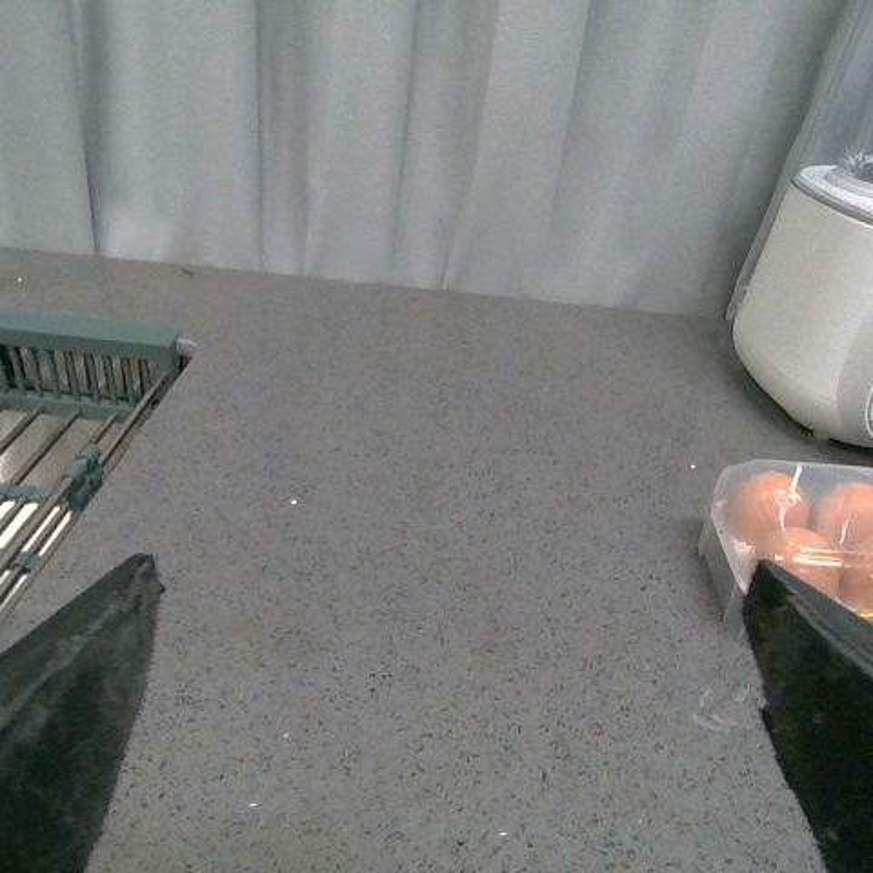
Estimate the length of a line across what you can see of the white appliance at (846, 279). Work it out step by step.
Actual size ≈ 20.7 cm
Opposite edges: (846, 164), (846, 441)
Size in the image = 441 − 164 = 277 px
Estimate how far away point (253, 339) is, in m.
0.640
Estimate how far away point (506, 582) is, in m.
0.399
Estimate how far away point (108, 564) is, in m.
0.394
